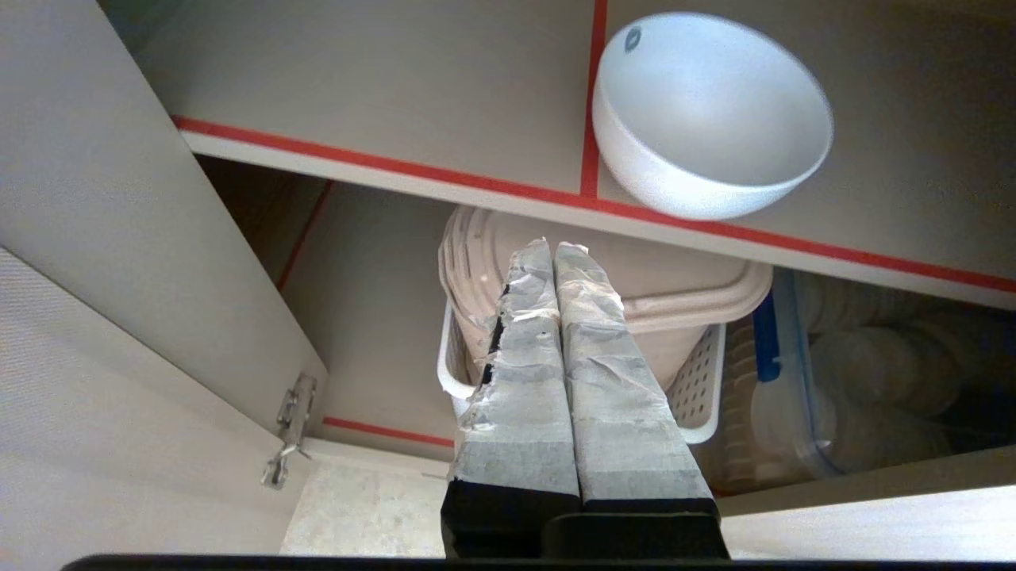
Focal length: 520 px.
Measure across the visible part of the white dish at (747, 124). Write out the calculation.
Actual span ≈ 11.7 cm
Edge pixels: (594, 97), (831, 140)
Span in pixels = sqrt((831 - 594)^2 + (140 - 97)^2) = 241 px
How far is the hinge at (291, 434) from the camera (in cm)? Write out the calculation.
Actual span ≈ 11.5 cm
Edge pixels: (277, 489), (307, 376)
Span in pixels = sqrt((307 - 277)^2 + (489 - 376)^2) = 117 px
Distance from the camera = focal length * actual span / span in pixels = 520 * 11.5 / 117 = 51.1 cm
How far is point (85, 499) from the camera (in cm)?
26.1
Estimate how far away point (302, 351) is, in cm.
53.1
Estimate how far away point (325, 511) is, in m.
0.65
